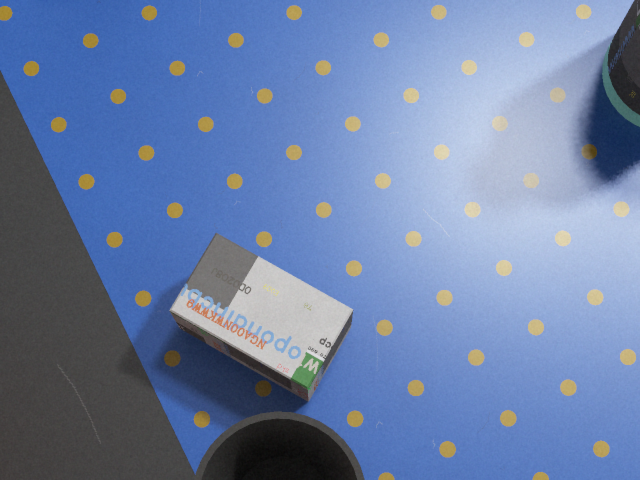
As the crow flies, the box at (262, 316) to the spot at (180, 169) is 0.11 m.
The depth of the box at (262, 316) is 0.67 m.
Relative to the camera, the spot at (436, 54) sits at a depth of 0.75 m.
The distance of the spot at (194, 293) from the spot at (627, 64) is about 0.22 m.
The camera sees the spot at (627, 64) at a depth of 0.70 m.
